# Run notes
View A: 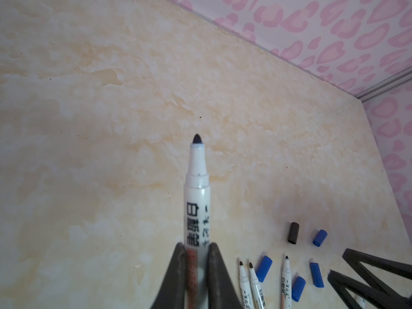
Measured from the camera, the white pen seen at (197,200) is 8.1 centimetres away.
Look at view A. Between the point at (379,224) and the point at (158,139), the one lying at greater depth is the point at (379,224).
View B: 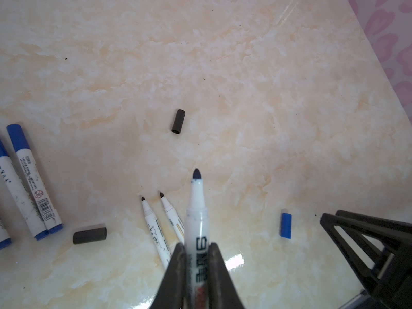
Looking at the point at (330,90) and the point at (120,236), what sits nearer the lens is the point at (120,236).
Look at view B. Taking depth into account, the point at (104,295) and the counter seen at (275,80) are 42.2 centimetres apart.
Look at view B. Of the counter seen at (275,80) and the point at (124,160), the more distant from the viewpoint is the counter seen at (275,80).
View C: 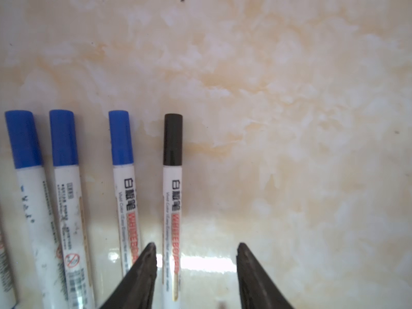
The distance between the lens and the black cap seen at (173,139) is 12.0 centimetres.
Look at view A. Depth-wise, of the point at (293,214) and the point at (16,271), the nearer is the point at (16,271).
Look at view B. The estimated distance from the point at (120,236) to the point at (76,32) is 29.8 centimetres.
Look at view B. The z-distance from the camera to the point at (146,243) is 22.4 centimetres.
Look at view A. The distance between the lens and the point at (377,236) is 47.0 centimetres.
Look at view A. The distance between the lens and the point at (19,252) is 16.0 centimetres.
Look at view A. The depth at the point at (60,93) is 21.8 centimetres.
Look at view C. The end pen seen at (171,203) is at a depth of 12.2 centimetres.
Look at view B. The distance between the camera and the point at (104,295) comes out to 19.9 centimetres.
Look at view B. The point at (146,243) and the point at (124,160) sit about 10.9 centimetres from each other.
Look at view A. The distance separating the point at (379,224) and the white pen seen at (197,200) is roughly 63.7 centimetres.
